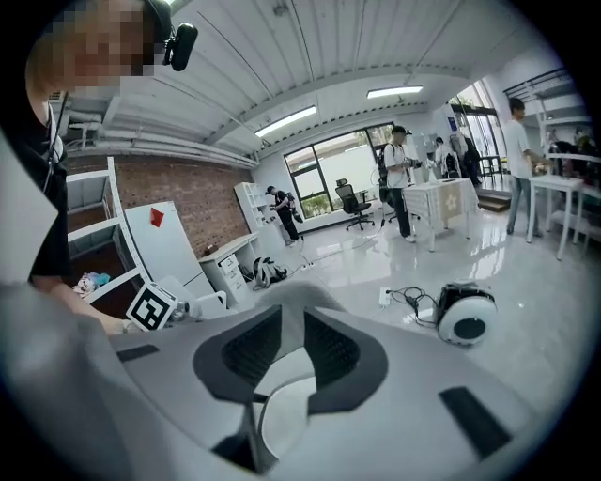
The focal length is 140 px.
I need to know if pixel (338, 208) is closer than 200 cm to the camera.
No.

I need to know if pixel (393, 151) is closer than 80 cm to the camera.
No.

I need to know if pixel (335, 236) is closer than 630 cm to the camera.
Yes.

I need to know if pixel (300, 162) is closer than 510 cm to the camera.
Yes.

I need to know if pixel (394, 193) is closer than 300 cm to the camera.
Yes.

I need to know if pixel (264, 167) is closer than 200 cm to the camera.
No.

